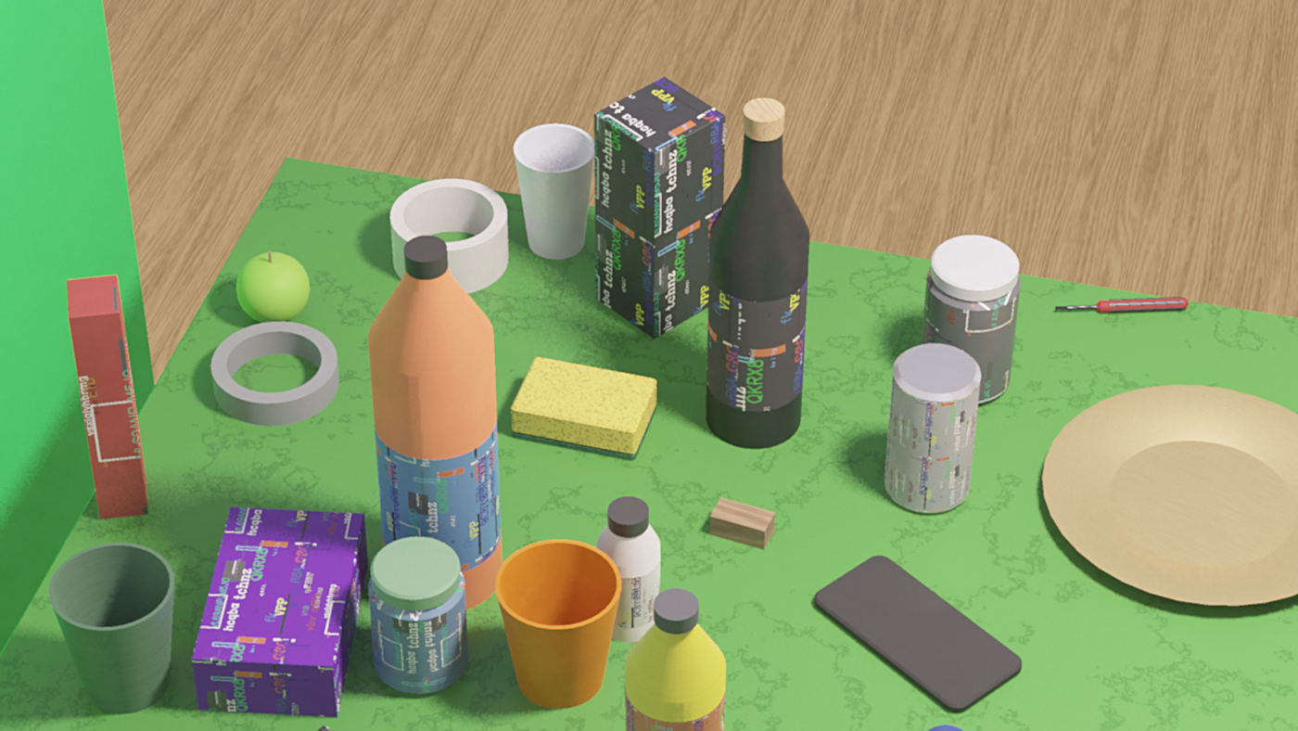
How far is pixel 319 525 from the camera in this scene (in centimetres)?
224.5

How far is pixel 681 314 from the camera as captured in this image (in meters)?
2.500

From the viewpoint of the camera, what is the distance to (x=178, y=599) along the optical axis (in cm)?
226.2

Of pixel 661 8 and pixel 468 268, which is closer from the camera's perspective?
pixel 468 268

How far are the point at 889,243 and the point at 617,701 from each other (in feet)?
6.565

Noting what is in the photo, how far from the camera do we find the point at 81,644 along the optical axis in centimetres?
212.0

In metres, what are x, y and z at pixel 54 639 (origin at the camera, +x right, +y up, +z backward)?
(-0.437, -0.201, -2.230)

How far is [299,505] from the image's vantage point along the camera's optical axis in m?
2.340

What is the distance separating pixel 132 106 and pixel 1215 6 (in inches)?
63.35

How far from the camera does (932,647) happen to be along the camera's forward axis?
2216mm

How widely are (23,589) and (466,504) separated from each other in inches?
25.75

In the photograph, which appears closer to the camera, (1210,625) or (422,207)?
(1210,625)

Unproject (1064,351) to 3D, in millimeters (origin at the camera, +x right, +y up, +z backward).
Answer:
(340, 12, -2482)

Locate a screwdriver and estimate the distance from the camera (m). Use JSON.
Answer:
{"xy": [1135, 305], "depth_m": 2.513}

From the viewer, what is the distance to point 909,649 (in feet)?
7.264

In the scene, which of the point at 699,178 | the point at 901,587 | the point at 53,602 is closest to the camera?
the point at 53,602

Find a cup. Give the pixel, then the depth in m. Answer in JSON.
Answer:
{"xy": [555, 187], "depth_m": 2.510}

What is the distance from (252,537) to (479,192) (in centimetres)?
45.1

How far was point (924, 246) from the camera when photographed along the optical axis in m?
4.109
